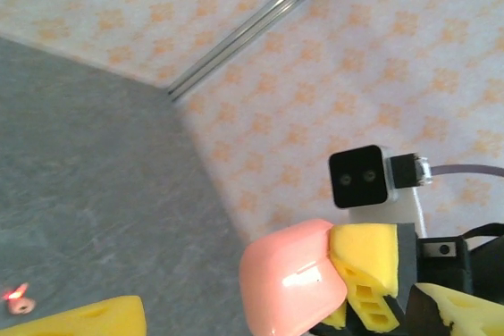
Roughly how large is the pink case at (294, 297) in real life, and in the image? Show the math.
Actual span ≈ 4.2 cm
Opposite edges: (279, 231), (303, 333)
Span in pixels = √((303 - 279)² + (333 - 231)²) = 105 px
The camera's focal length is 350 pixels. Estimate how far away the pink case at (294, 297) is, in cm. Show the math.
Distance = focal length × actual span / span in pixels = 350 × 4.2 / 105 = 14.0 cm
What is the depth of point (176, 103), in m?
0.896
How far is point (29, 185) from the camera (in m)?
0.437
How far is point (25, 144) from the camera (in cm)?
46.0
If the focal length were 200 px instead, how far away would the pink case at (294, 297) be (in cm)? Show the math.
Distance = focal length × actual span / span in pixels = 200 × 4.2 / 105 = 8.0 cm
